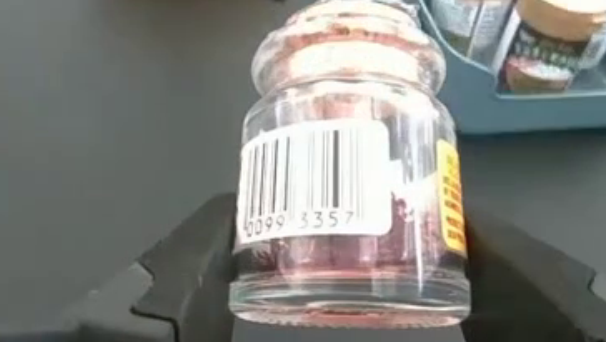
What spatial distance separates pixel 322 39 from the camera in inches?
3.84

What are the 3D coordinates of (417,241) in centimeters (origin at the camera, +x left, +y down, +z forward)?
(-1.8, 1.1, 8.4)

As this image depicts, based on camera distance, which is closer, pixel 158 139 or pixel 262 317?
pixel 262 317

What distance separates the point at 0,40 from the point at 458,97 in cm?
38.4

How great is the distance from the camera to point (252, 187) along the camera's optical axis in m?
0.093

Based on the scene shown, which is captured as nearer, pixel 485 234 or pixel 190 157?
pixel 485 234

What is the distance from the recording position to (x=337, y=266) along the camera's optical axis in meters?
0.081

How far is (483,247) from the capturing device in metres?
0.087

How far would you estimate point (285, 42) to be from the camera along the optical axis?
3.98 inches

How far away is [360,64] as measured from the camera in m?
0.095

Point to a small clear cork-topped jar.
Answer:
(342, 199)

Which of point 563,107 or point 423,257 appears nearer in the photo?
point 423,257

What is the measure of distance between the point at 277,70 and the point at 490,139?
350 millimetres

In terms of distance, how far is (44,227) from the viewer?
0.341 m

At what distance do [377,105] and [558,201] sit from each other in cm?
33.9

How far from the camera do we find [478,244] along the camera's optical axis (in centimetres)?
8.9

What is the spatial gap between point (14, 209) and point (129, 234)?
0.078 meters

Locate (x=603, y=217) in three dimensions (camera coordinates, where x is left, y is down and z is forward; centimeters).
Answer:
(-20.9, 3.2, 37.5)
